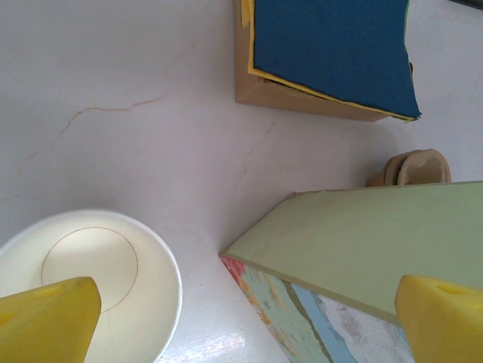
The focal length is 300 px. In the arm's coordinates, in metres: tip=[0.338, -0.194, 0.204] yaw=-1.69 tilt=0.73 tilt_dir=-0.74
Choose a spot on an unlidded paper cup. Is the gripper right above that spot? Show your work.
Unlidded paper cup: at (99, 265)
Spot straight below the gripper: (148, 246)
Offset right in the image ≈ -0.040 m
Offset up in the image ≈ -0.009 m
Image right, in the arm's axes = (cos(yaw), sin(yaw)) = (cos(-1.69), sin(-1.69)) = (-0.119, -0.993)
Image up, in the arm's axes = (-sin(yaw), cos(yaw)) = (0.993, -0.119)
Move = offset right * image right + offset up * image up = -0.040 * (-0.119, -0.993) + (-0.009) * (0.993, -0.119) = (-0.004, 0.041) m
Target = tip + move = (0.338, -0.194) + (-0.004, 0.041) = (0.334, -0.153) m
Distance to move = sqrt((-0.004)^2 + 0.041^2) = 0.041 m
Lined up (within 0.02 m)? 0.041 >= 0.02, so no
